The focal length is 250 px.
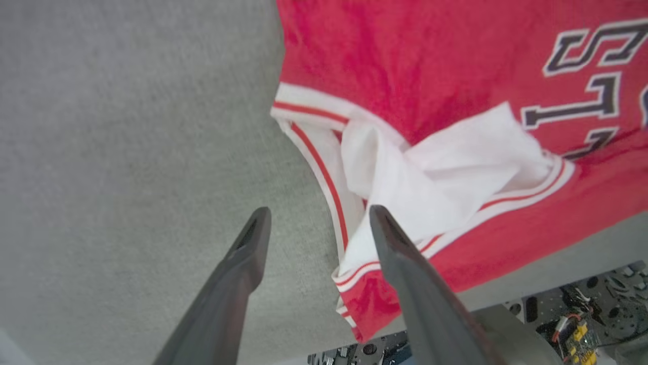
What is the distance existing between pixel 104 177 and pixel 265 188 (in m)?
0.11

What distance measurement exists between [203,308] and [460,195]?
0.16 m

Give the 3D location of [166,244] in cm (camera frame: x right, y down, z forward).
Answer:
(-11.4, 5.3, 18.4)

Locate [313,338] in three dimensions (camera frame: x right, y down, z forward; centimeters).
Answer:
(-0.5, 14.8, 21.8)

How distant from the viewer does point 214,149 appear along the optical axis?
162mm

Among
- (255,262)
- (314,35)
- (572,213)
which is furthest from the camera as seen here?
(572,213)

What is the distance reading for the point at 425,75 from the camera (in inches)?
6.05

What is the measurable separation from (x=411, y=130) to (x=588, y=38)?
0.12 metres

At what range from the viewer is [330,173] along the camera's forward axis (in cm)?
16.6

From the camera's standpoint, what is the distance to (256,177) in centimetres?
16.8

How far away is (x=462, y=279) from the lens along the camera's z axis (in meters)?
0.20

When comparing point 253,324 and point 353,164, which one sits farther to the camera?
point 253,324

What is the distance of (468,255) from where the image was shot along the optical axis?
0.657ft

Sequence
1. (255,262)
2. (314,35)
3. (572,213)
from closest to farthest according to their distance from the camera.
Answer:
1. (255,262)
2. (314,35)
3. (572,213)

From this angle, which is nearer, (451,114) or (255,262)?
(255,262)

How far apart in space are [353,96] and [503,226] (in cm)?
15.9

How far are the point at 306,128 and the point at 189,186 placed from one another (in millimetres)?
90

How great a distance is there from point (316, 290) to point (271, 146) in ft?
0.42

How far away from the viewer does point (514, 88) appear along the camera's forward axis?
0.516 ft

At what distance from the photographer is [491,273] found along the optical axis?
0.21 meters

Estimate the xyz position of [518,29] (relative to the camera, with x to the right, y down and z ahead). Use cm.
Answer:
(12.2, -8.8, 14.4)

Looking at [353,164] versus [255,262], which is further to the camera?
[353,164]

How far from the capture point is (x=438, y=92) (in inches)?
6.22
